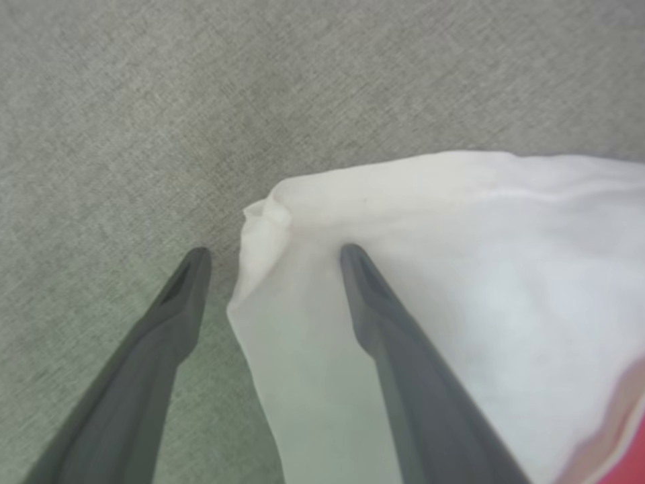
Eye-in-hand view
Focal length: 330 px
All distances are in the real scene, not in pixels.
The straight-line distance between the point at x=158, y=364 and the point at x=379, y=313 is five centimetres.
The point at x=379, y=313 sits eight centimetres from the camera.
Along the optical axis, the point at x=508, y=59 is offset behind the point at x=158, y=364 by five centimetres.
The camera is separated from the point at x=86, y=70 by twelve centimetres.
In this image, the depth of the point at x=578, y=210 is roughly eleven centimetres.
